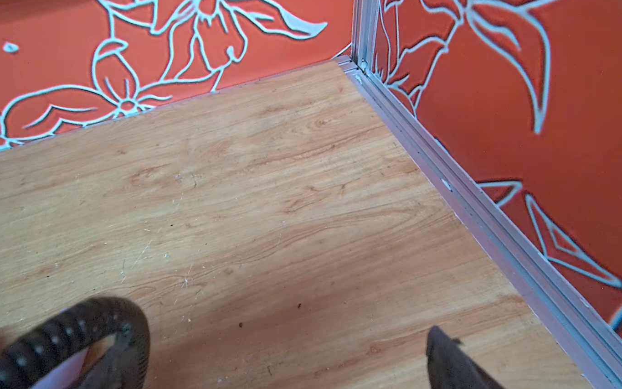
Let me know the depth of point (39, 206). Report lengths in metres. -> Approximately 0.400 metres
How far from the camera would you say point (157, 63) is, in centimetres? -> Approximately 51.2 centimetres
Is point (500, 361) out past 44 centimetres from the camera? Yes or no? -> No
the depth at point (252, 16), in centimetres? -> Approximately 52.0 centimetres
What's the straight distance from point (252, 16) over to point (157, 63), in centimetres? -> Approximately 18.5 centimetres
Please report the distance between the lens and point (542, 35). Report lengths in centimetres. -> Approximately 31.3 centimetres
